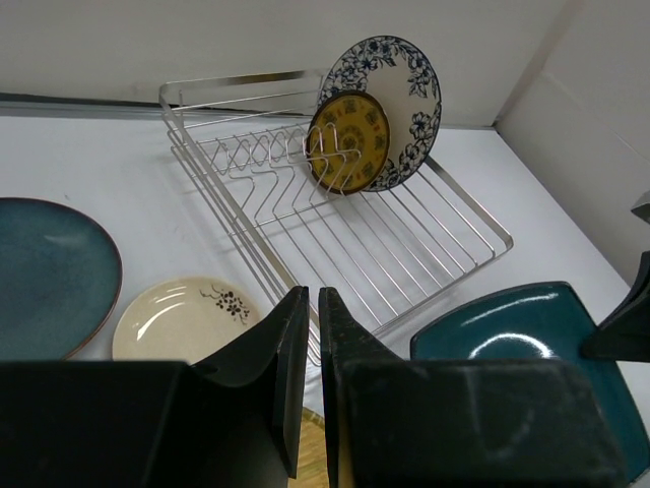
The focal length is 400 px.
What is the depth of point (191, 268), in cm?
46.4
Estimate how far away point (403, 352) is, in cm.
48.7
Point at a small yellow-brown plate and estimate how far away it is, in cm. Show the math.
Pixel: (348, 141)
Edges: (337, 192), (359, 92)
Size in pixels = √((359 - 337)² + (192 - 92)²) = 102 px
Real size ≈ 14.6 cm
Depth = focal length × real size / size in pixels = 400 × 14.6 / 102 = 57.3 cm
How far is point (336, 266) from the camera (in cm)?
53.4
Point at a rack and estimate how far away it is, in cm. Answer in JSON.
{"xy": [396, 246], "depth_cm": 59.3}
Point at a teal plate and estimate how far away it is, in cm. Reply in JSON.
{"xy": [538, 320], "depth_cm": 35.1}
